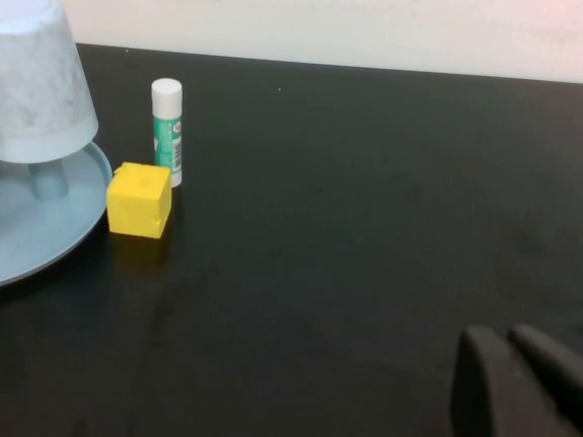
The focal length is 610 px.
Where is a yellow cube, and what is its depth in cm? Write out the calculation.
Position in the image: (140, 188)
Edge pixels: (134, 234), (144, 164)
Size in pixels = √((144 − 134)² + (234 − 164)²) = 71 px
True size ≈ 4.2 cm
Depth = focal length × true size / size in pixels = 610 × 4.2 / 71 = 36.1 cm
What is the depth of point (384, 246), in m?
0.363
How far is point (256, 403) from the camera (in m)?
0.281
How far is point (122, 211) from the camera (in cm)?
34.4
